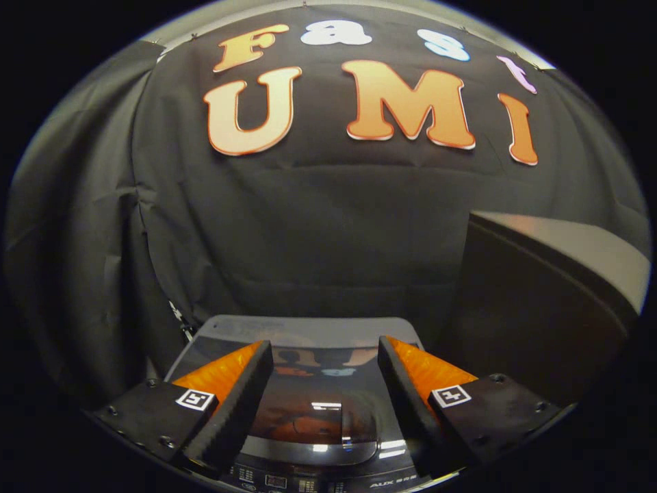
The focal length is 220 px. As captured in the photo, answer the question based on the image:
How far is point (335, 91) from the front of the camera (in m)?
0.45

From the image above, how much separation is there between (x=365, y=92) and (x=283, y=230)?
0.49 metres

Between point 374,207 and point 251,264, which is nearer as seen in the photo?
point 374,207

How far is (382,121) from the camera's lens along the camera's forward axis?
466mm

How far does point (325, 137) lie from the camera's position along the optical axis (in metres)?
0.50

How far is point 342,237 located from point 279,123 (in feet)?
1.29

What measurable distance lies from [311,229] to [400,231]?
0.776ft

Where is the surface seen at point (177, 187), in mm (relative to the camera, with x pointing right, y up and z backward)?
(-500, 230, -603)

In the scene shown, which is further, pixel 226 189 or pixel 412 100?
pixel 226 189

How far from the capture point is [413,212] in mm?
543

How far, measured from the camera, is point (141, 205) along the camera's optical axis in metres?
0.55

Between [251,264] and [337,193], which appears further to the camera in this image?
[251,264]

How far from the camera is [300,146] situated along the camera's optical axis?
20.26 inches

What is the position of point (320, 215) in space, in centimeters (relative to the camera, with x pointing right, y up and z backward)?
(-2.0, 9.3, -57.5)

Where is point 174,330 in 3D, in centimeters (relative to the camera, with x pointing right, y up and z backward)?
(-64.1, -39.2, -71.1)

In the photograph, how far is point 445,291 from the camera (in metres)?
0.62

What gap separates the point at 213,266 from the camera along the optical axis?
2.323ft

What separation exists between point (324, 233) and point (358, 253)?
108 millimetres

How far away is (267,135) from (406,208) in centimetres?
42.5

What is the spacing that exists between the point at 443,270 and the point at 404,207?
0.25 meters

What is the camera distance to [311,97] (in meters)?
0.46
